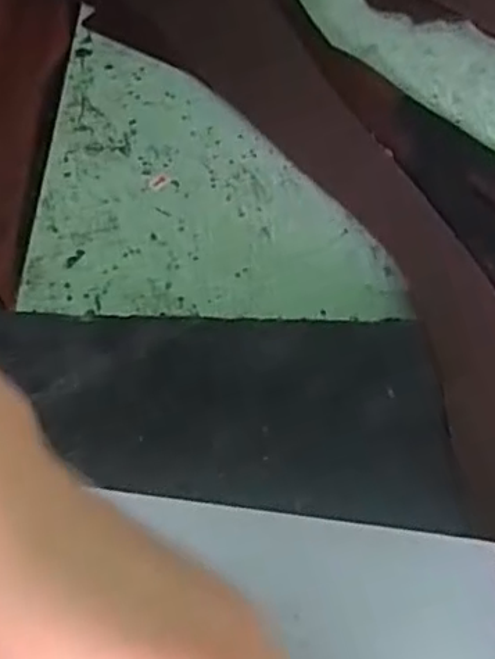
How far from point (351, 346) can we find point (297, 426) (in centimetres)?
4.4

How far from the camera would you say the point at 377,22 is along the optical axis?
1.508 feet

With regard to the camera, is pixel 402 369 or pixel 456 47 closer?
pixel 402 369

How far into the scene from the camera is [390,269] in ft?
1.27

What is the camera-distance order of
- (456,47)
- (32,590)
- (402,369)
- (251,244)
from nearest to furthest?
(32,590) → (402,369) → (251,244) → (456,47)

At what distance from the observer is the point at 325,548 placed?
0.28 meters

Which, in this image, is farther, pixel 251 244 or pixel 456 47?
pixel 456 47

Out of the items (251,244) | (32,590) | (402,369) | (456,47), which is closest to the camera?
(32,590)

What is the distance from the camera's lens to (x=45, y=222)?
0.39 metres

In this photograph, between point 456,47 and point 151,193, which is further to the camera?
point 456,47

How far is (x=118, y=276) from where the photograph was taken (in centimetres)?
37.8

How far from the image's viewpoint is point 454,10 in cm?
45.3

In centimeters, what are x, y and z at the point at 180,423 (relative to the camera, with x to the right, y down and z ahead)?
(-2.8, 3.7, 32.4)

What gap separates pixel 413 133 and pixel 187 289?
145mm

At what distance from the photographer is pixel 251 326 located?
347 millimetres

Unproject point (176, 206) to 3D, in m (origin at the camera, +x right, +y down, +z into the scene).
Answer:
(-0.037, -0.065, 0.399)

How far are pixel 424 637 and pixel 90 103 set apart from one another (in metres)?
0.31

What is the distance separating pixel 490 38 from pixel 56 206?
0.893 ft

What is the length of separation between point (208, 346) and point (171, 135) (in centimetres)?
13.9

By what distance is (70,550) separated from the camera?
0.19m

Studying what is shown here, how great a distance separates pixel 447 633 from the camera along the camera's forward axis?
26.3 cm

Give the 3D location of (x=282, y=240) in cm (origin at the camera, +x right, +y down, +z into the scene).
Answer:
(1.7, -4.6, 39.2)

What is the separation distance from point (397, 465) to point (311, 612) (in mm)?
75
